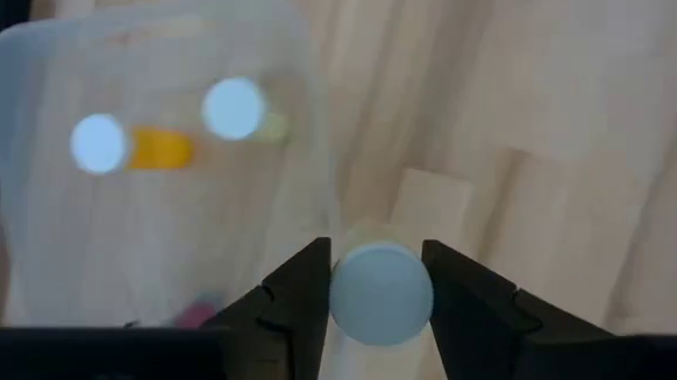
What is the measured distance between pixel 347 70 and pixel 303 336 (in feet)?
0.598

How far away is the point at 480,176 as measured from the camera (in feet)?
0.714

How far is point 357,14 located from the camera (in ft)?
0.720

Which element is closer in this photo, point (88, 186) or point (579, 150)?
point (579, 150)

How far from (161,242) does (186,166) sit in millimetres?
51

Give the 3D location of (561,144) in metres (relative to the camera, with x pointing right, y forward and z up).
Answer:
(0.128, 0.212, 0.026)

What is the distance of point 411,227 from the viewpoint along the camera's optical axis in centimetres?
22.4

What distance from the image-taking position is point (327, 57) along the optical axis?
22.3 cm

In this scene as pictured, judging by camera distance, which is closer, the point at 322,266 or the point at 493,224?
the point at 322,266

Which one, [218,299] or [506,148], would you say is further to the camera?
[218,299]

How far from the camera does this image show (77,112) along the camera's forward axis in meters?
0.241

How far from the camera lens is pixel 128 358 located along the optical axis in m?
0.035

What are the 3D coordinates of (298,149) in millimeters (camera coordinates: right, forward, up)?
(-24, 228, 24)

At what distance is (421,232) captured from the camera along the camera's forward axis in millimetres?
223

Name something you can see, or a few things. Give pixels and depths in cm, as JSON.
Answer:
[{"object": "white cap", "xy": [379, 295], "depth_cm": 9.6}]

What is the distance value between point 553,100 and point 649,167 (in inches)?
2.63

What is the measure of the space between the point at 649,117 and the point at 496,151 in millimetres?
86

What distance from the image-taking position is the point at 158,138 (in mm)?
204
